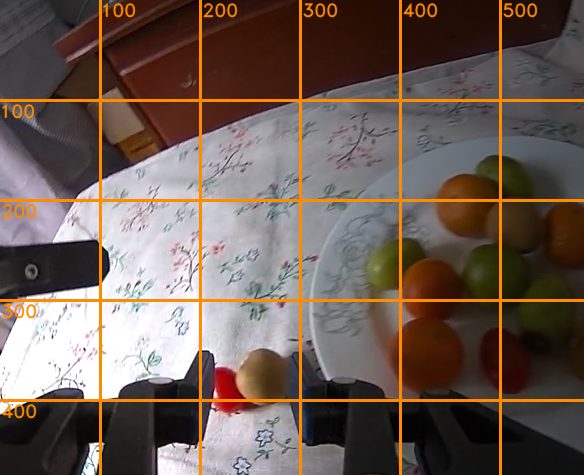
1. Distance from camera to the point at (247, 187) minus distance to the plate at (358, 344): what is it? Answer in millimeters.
Approximately 141 mm.
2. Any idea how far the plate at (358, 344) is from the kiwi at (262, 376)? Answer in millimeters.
Approximately 48 mm.
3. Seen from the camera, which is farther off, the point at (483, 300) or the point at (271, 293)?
The point at (271, 293).
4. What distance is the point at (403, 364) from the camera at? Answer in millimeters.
Approximately 171 mm.
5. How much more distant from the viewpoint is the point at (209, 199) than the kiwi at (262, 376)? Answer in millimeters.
Approximately 154 mm.
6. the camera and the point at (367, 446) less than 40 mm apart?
No.
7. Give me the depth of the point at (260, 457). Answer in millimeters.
Approximately 187 mm.
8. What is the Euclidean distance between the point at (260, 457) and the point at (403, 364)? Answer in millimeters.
Approximately 82 mm.
